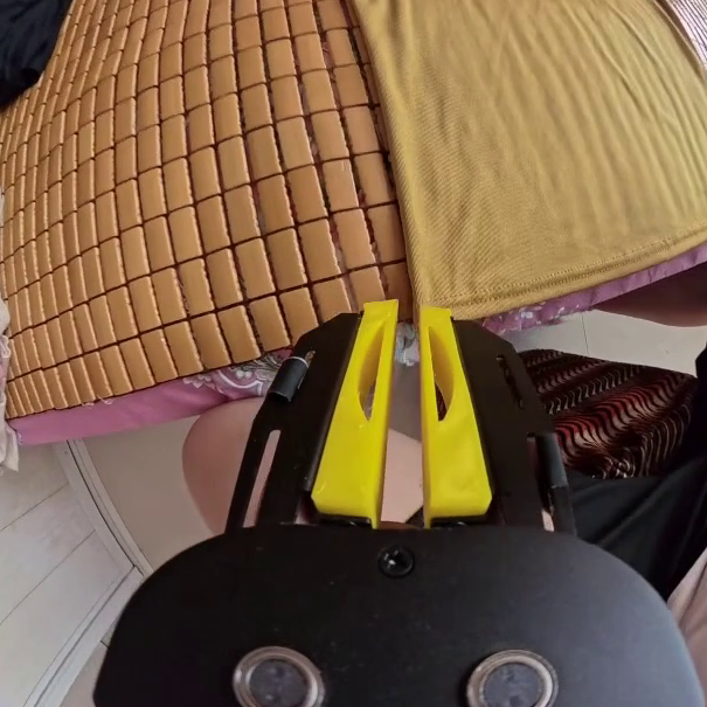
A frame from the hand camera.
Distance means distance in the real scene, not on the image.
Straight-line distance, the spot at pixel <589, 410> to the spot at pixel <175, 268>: 0.507 meters.
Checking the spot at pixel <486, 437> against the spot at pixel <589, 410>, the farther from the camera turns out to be the spot at pixel <589, 410>.
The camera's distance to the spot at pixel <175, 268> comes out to 0.227 meters.
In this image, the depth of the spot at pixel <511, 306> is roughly 0.220 meters.
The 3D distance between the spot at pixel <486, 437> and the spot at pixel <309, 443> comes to 0.042 meters.
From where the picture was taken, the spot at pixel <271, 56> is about 0.191 meters away.
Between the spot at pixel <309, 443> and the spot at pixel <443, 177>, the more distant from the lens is the spot at pixel <443, 177>.
